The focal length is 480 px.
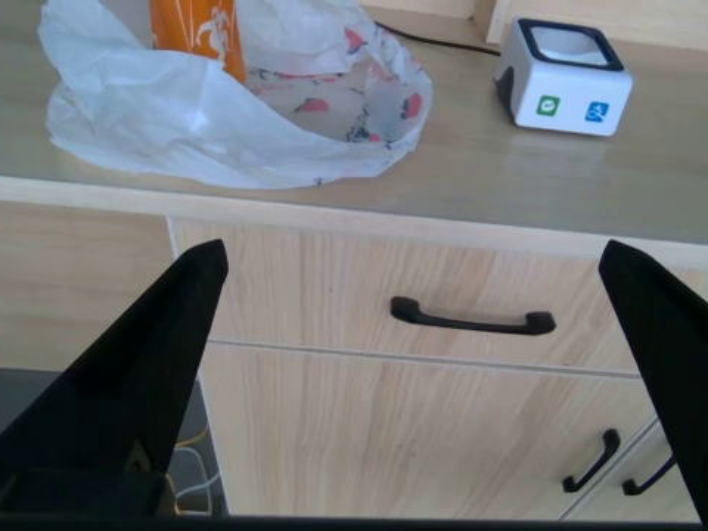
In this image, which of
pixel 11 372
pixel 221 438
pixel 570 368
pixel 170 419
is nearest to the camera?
pixel 170 419

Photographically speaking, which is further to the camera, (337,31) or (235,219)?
(337,31)

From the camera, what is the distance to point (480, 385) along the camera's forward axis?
1.447 feet

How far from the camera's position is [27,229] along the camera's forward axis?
970 millimetres

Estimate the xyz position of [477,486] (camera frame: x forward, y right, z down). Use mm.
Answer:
(577, 151, 270)

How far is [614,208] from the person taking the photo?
352 millimetres

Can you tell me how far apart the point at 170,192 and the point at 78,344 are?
107.8 cm

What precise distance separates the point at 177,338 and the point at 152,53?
196 mm

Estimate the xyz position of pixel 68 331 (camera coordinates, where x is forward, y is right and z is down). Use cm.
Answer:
(117.2, -67.1, 15.6)

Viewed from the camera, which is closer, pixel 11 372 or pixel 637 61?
pixel 637 61

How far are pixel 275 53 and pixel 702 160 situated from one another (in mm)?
419

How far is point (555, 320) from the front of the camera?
37.9 centimetres

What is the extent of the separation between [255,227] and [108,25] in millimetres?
140

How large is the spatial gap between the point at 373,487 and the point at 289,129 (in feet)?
1.568

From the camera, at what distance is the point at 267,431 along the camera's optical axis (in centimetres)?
51.2

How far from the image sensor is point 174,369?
0.096m

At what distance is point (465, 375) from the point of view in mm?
432

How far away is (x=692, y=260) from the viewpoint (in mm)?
332

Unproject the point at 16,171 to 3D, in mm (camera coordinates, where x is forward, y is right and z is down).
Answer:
(320, -215, -60)

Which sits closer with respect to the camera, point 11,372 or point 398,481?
point 398,481

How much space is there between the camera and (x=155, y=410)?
88 millimetres

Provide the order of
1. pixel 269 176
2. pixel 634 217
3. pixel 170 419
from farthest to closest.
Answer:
pixel 634 217
pixel 269 176
pixel 170 419

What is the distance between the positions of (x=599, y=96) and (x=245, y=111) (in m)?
0.327
